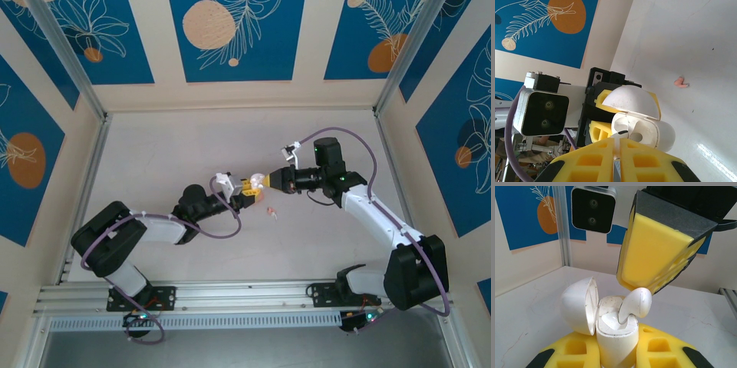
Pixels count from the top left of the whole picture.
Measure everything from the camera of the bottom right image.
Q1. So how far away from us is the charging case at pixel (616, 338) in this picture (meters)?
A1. It's about 0.061 m away.

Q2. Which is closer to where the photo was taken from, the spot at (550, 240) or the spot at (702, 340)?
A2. The spot at (702, 340) is the nearer one.

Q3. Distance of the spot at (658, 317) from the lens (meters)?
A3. I'd estimate 0.409 m.

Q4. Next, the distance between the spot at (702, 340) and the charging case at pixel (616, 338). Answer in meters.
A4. Roughly 0.361 m.

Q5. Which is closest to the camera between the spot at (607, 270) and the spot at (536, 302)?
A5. Pretty sure it's the spot at (536, 302).

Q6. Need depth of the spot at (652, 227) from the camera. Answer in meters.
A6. Roughly 0.079 m from the viewpoint.

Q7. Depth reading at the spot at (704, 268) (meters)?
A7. I'd estimate 0.578 m.

